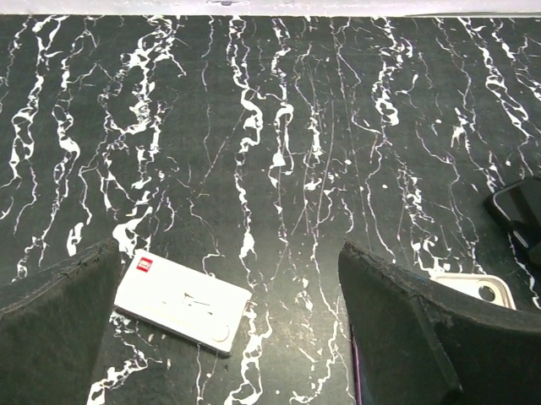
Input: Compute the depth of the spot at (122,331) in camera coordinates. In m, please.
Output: 0.321
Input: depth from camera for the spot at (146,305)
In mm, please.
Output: 302
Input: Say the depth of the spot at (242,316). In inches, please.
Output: 12.3
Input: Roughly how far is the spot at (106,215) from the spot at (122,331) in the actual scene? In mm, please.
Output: 121
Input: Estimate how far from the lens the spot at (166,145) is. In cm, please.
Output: 41.6
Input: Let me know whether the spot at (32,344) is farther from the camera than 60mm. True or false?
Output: true
